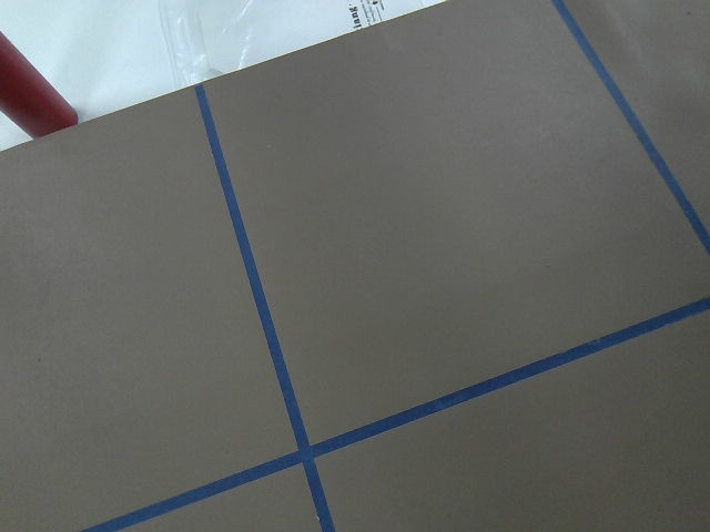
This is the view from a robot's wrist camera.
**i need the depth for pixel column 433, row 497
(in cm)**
41.5

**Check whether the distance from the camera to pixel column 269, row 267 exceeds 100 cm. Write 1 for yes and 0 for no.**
0

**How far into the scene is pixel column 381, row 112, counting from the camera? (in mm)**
534

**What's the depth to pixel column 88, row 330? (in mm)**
481

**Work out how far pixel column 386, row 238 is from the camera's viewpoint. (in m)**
0.490

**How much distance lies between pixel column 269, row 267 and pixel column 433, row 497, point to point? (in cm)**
24.6

